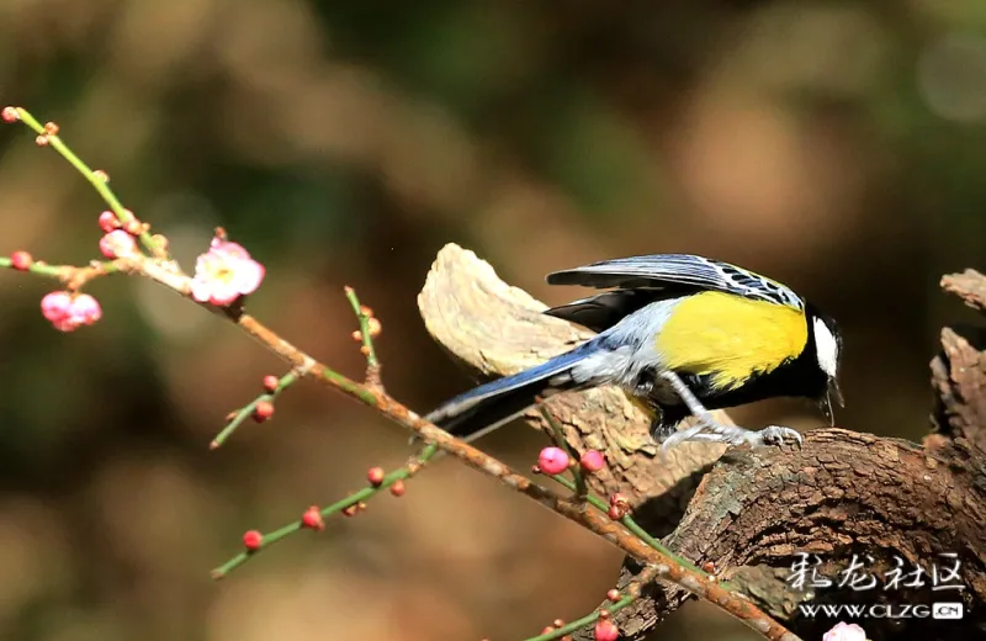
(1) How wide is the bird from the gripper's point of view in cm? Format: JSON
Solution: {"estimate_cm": 5.3}
